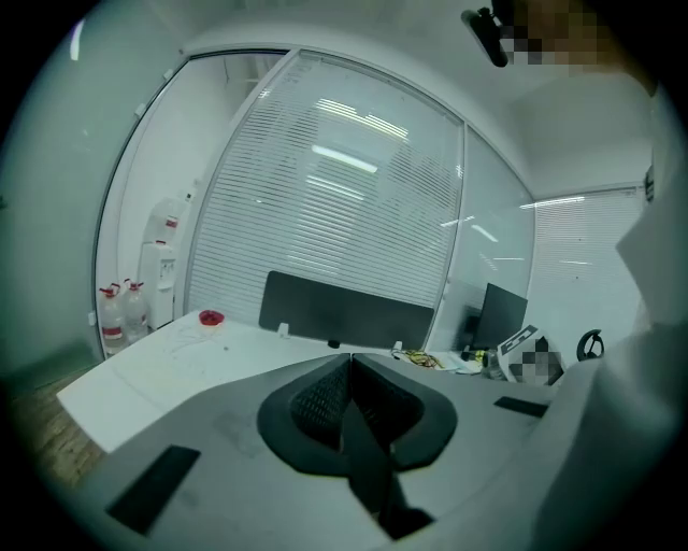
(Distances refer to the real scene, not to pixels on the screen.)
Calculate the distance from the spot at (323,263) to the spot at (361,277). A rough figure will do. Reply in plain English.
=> About 18 cm, straight-line.
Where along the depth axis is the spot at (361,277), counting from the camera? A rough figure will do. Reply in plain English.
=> Its depth is about 70 cm.
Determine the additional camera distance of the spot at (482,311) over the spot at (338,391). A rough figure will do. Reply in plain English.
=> Approximately 63 cm.
